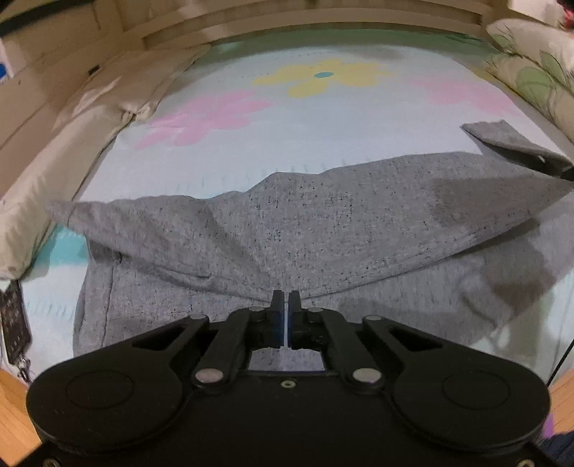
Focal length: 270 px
Prompt: Which is nearer in depth, the surface at x=438, y=52 or the surface at x=398, y=27?
Response: The surface at x=438, y=52, I think.

Prompt: I want to know how far the surface at x=205, y=39 is from the camera. Roughly is fine.
Response: Depth: 94 centimetres.

Prompt: Estimate the distance between the camera and the surface at x=290, y=111. Roughly is fine.
Response: That's 47 centimetres.

Prompt: What's the 3D distance the surface at x=438, y=52 to the surface at x=205, y=39? Roughly is fine.
Response: About 101 centimetres.

